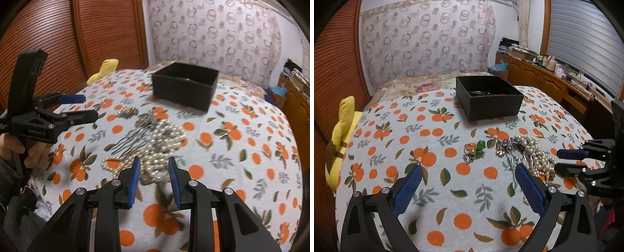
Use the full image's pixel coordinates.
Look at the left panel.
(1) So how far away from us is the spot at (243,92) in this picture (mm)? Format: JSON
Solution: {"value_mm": 277}
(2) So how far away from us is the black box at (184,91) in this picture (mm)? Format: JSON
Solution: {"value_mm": 215}
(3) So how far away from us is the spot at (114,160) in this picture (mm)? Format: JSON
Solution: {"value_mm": 163}
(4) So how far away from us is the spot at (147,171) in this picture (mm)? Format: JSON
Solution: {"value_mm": 140}
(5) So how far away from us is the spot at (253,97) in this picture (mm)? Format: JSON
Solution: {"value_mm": 259}
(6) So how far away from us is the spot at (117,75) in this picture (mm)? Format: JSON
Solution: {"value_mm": 424}
